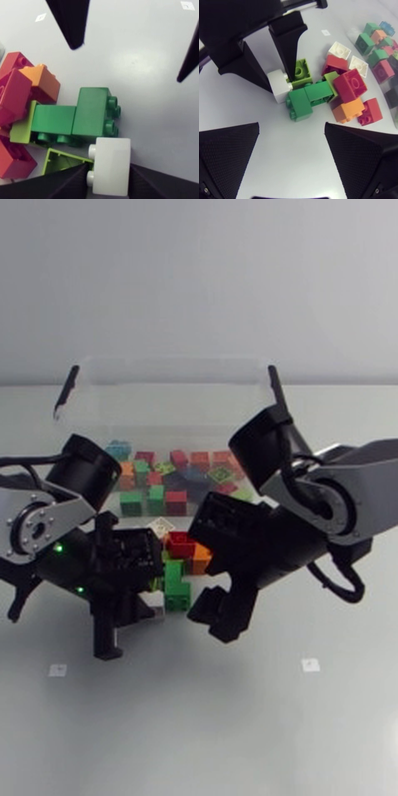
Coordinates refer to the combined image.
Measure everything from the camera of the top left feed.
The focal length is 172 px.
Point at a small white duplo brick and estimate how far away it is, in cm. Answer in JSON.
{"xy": [108, 166], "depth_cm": 9.2}
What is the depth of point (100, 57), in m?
0.152
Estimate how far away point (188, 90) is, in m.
0.125
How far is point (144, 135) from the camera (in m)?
0.123
